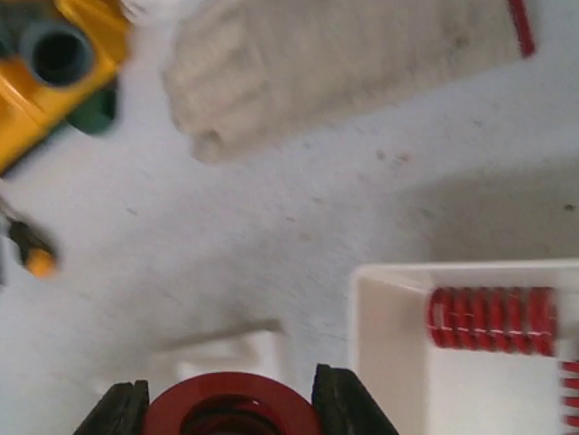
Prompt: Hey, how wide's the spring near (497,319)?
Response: Looks like 2.8 centimeters.

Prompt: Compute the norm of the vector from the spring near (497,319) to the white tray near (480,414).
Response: ~5.7 centimeters

